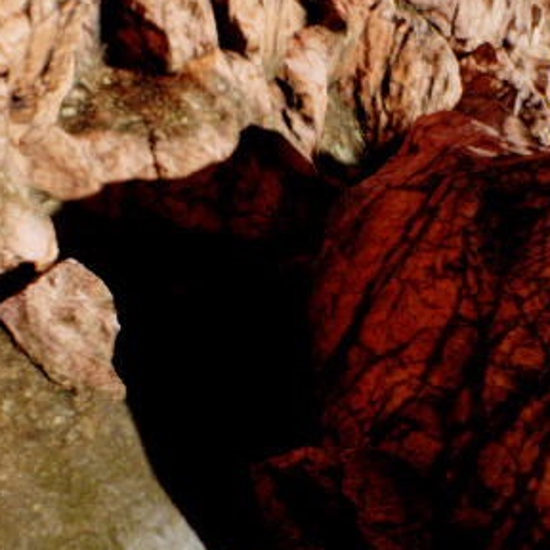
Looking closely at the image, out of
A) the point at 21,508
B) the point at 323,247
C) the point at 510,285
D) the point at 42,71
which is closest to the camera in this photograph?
the point at 21,508

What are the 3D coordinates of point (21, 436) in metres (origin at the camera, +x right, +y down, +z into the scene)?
(-4.99, 3.28, 13.03)

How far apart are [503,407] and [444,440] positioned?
1836 mm

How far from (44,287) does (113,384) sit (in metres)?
2.88

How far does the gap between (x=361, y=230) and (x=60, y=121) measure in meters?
10.8

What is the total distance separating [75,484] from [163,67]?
53.6 feet

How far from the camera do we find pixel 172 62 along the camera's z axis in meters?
23.9

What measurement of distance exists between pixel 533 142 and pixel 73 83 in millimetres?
27812

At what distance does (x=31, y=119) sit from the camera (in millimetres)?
18615

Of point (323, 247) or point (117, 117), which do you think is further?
point (323, 247)

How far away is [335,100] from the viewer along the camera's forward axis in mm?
37712

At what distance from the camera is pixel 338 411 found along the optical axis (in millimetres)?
17994

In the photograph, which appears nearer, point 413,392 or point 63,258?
point 413,392

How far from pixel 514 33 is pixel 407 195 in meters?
51.7

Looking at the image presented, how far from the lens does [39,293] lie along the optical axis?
15328 mm

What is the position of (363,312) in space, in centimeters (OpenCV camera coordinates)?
(294, 121, 1941)

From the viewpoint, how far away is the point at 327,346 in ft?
67.6

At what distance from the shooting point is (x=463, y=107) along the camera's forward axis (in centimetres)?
4358

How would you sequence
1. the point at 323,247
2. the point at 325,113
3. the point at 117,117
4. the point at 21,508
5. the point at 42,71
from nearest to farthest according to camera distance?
the point at 21,508 < the point at 42,71 < the point at 117,117 < the point at 323,247 < the point at 325,113

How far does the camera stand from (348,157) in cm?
3543

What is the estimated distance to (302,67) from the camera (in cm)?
3314

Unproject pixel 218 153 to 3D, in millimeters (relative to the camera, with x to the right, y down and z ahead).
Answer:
(-1919, -4453, 23225)
